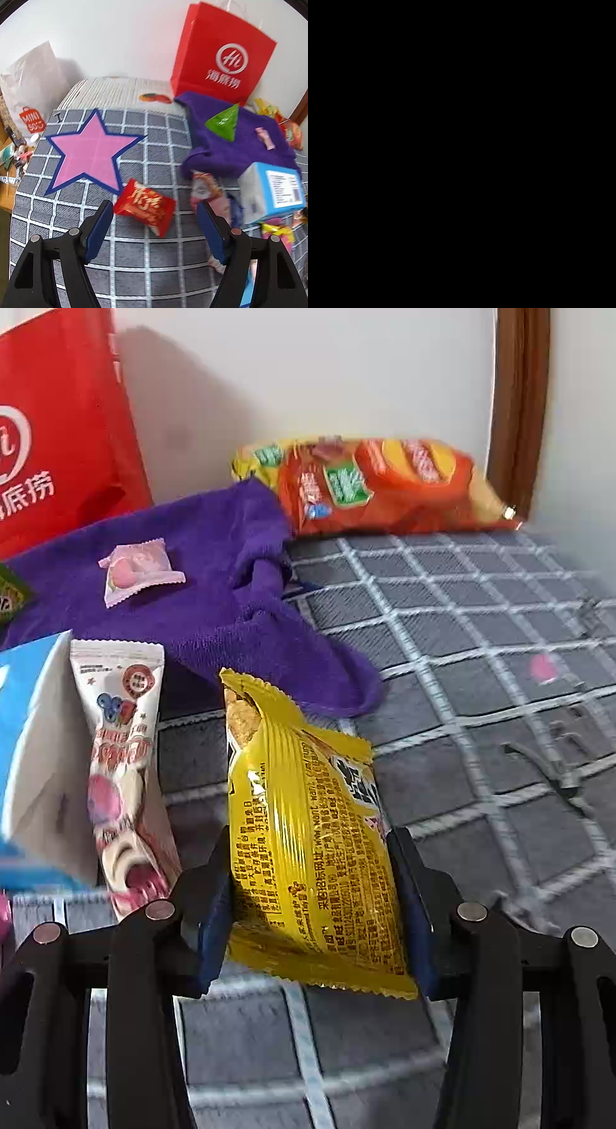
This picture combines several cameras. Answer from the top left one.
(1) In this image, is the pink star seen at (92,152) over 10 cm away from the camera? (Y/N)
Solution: Y
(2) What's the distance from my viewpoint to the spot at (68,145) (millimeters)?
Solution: about 221 mm
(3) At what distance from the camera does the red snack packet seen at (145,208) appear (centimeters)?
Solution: about 16 cm
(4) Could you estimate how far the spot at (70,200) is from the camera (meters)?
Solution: about 0.17 m
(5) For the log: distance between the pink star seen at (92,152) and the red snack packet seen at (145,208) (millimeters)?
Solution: about 128 mm
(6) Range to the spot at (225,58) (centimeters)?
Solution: about 26 cm
